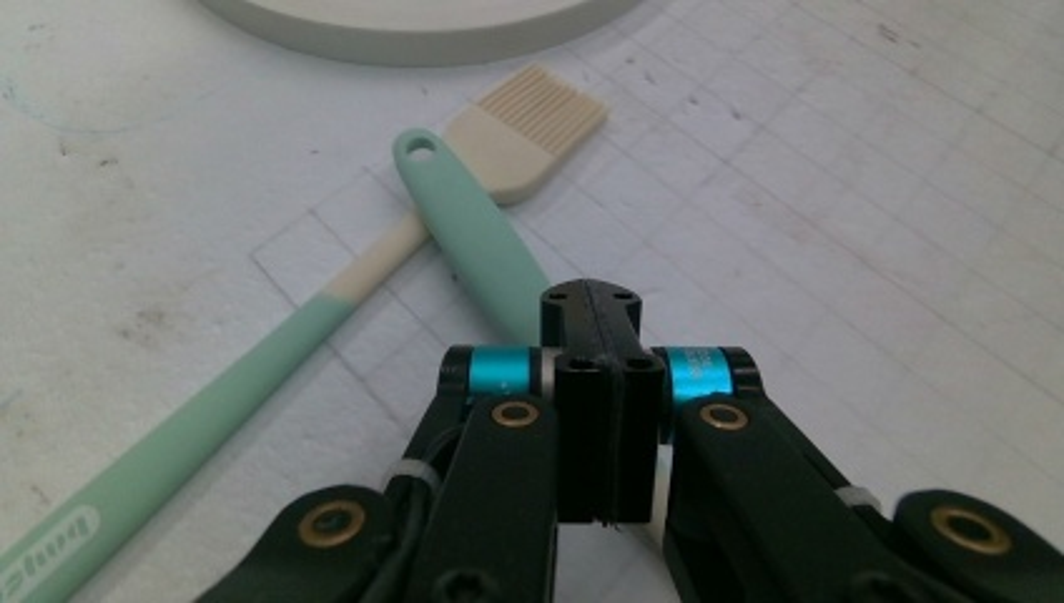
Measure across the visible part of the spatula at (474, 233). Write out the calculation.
Physical size ≈ 1.8 cm
Endpoints: (445, 254), (503, 214)
Apparent size = sqrt((503 - 445)^2 + (254 - 214)^2) = 70 px
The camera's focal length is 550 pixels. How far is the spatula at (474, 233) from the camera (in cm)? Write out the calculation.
Depth = focal length * physical size / apparent size = 550 * 1.8 / 70 = 14.1 cm
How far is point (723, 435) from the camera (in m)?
0.064
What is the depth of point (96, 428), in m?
0.121
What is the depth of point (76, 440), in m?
0.120
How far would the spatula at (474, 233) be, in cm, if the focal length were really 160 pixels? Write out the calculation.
Depth = focal length * physical size / apparent size = 160 * 1.8 / 70 = 4.1 cm
